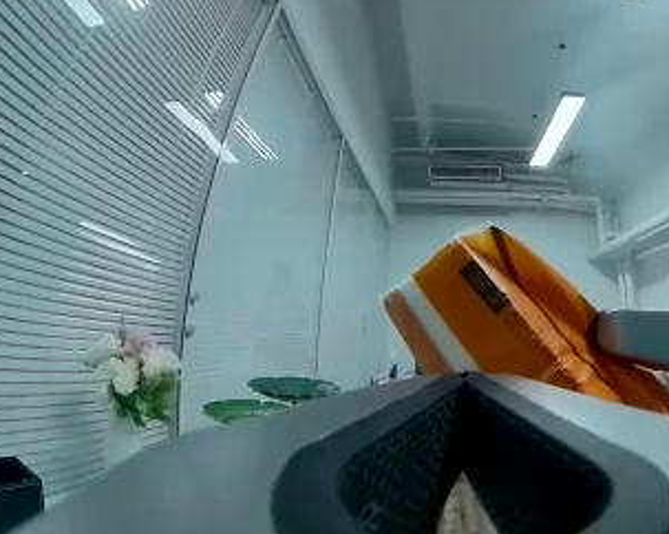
Query: Depth check: is the spot at [387, 107] in front of the spot at [365, 89] from the camera's point of view?
Result: No
Query: Say the depth of the spot at [469, 182]. [cm] Spell it out.
Result: Three hundred fifty-nine centimetres
Query: How far off is the spot at [376, 62] from the spot at [259, 14] (cm)? Spell it out.
Result: One hundred eighty-nine centimetres
Query: Distance of the spot at [659, 274] from the lens (cm)? Spell it out.
Result: Two hundred fifty centimetres
Query: Under 210 centimetres from the camera, the spot at [376, 62]?
Result: No
Query: how far between the spot at [175, 49] and the spot at [469, 182]
[cm] Spell it out.
Result: Three hundred forty-four centimetres
Query: If I'm looking through this camera, how far away is the spot at [259, 14] (cm)? Spell it out.
Result: One hundred fourteen centimetres
Query: How far are the spot at [387, 107] and the spot at [365, 89] from each other (cm)? Spell it out.
Result: Eighty-six centimetres
